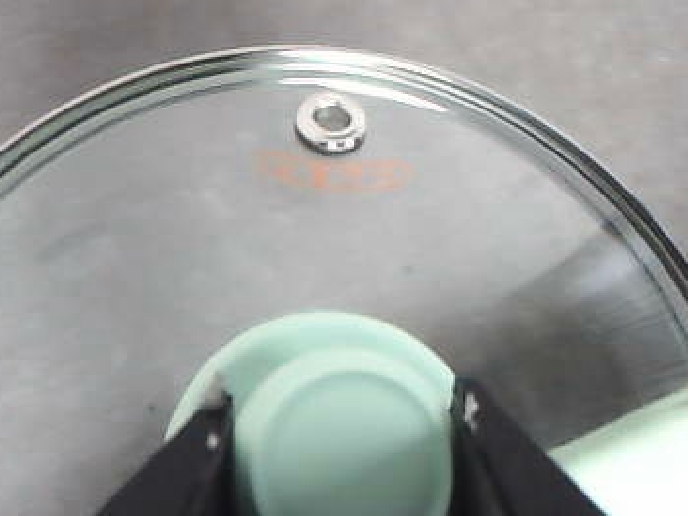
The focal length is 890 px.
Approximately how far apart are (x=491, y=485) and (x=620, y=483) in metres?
0.166

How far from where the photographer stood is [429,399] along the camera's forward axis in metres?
0.110

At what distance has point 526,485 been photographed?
0.305 feet

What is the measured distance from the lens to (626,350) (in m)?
0.351

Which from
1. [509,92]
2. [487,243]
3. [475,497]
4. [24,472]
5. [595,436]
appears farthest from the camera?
[509,92]

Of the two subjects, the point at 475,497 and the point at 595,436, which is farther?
the point at 595,436

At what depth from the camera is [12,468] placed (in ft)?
1.103

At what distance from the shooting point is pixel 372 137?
17.9cm

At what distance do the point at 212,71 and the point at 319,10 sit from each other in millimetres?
247

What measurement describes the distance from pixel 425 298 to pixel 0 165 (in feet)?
0.744

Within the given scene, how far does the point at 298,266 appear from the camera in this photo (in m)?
0.359

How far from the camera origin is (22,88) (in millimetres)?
374

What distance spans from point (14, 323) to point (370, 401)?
275 mm

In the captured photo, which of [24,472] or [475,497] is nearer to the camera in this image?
[475,497]

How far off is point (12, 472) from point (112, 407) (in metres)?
0.042

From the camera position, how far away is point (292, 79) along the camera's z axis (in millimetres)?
162

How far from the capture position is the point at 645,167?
0.387m

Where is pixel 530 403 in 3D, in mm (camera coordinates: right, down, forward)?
(72, 56, 346)

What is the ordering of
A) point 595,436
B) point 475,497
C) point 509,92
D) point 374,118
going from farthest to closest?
1. point 509,92
2. point 595,436
3. point 374,118
4. point 475,497

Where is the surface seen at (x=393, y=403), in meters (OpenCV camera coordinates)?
(0.006, 0.018, 0.109)

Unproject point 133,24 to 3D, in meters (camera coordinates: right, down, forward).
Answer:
(-0.092, -0.103, 0.385)

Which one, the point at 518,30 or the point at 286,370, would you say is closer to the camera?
the point at 286,370

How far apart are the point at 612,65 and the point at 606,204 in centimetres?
25.8
